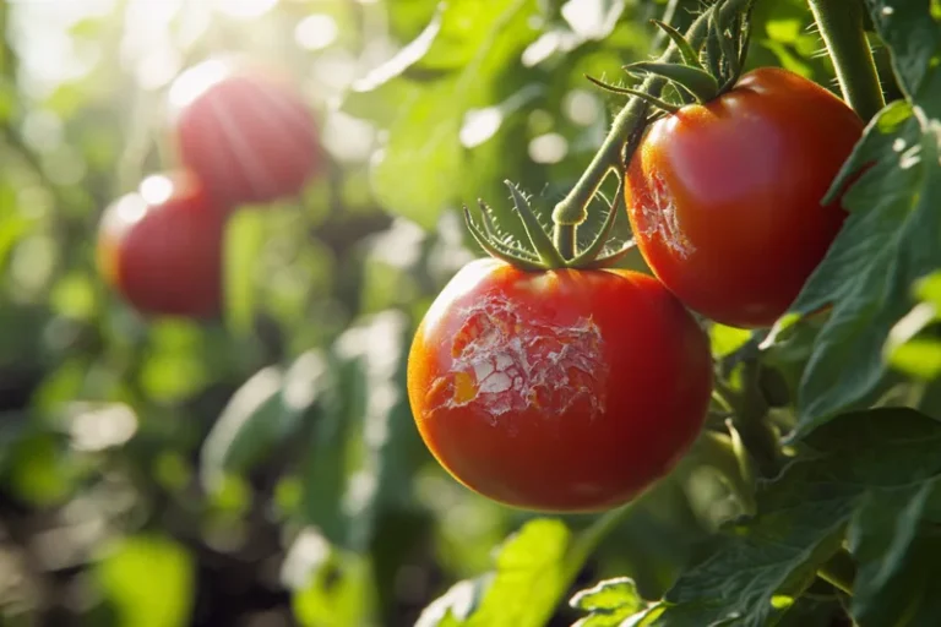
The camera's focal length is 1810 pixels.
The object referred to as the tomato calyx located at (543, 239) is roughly 38 mm long.
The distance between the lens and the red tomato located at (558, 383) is 400 mm.
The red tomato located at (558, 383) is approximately 68 mm in width.
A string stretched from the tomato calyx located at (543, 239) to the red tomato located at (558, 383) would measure 36 mm.
